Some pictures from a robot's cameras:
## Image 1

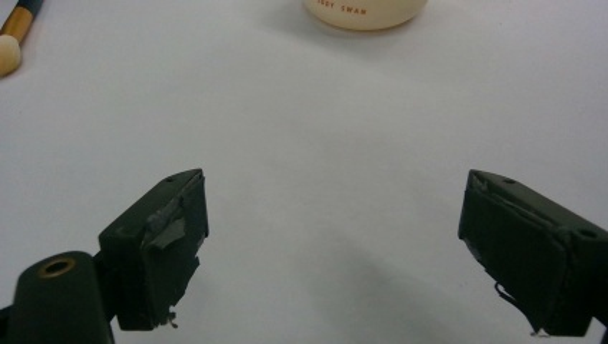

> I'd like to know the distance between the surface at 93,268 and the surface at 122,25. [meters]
0.266 m
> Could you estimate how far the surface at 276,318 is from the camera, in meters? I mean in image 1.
0.127 m
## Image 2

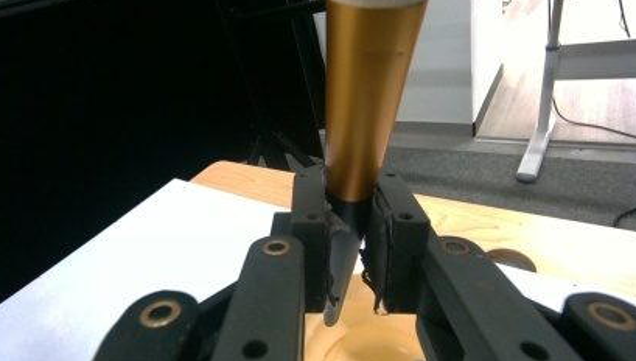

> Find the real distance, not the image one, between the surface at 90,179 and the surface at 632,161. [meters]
1.898 m
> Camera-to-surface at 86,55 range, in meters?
0.968 m
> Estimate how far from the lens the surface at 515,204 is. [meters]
1.249 m
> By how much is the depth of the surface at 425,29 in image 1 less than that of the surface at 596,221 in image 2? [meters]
0.872 m
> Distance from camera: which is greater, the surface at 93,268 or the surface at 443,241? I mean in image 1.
the surface at 443,241
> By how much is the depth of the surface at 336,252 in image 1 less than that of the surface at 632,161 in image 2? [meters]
1.138 m
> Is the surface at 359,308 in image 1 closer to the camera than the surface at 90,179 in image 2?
yes
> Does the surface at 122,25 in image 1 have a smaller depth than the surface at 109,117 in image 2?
yes
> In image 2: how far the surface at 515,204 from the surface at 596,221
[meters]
0.234 m
